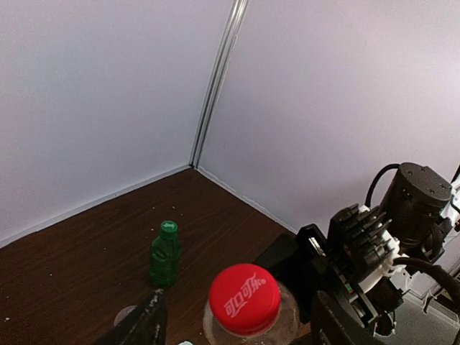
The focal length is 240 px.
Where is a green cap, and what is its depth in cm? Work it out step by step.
Pixel: (168, 233)
Edges: (167, 238), (170, 220)
Apparent span = √((170 - 167)² + (238 - 220)²) = 18 px
True span ≈ 3.1 cm
Depth = focal length · true span / apparent span = 240 · 3.1 / 18 = 41.3 cm
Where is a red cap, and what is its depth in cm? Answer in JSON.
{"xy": [245, 298], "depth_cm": 8.8}
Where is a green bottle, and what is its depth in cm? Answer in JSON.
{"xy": [165, 248], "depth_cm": 40.2}
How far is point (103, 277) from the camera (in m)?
0.422
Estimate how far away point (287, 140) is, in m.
0.744
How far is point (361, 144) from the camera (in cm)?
61.9
